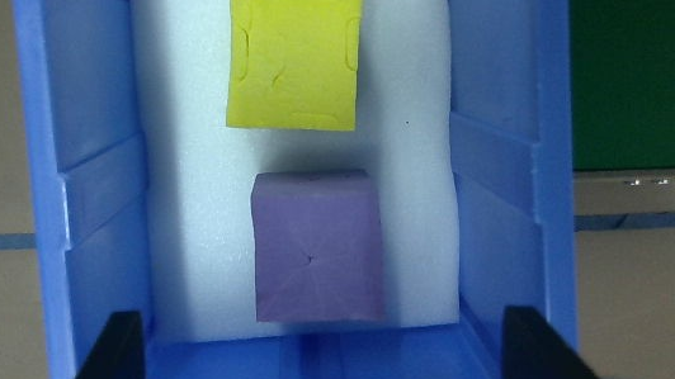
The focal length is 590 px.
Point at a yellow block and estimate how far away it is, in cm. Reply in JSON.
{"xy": [292, 58], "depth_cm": 27.2}
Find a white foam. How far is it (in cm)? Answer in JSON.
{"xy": [180, 188], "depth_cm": 33.4}
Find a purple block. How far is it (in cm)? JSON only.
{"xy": [316, 246], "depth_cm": 28.0}
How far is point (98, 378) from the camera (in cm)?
11.3
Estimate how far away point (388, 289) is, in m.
0.338
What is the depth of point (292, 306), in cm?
28.4
